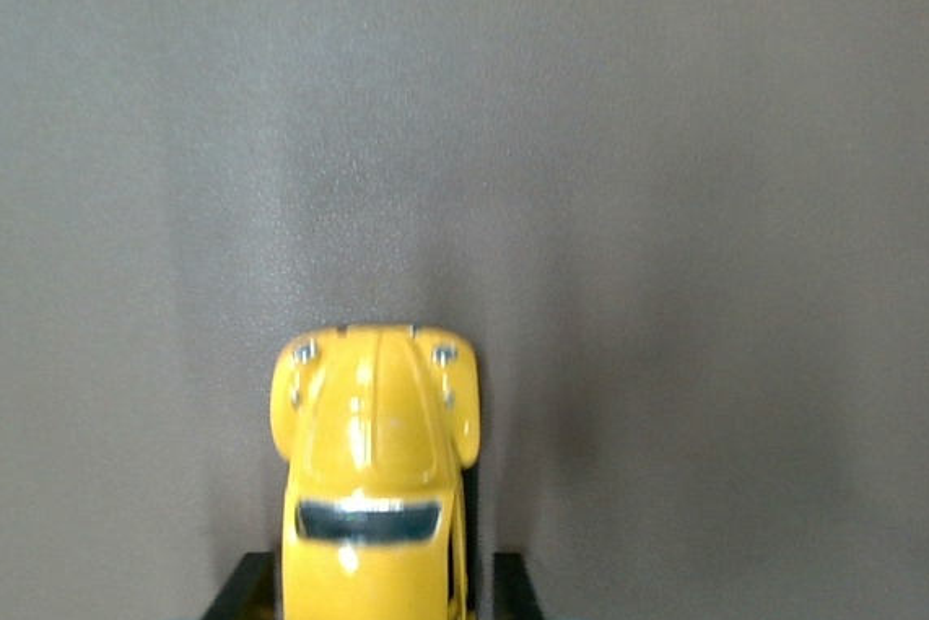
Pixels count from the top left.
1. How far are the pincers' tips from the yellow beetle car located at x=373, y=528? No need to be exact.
5 centimetres
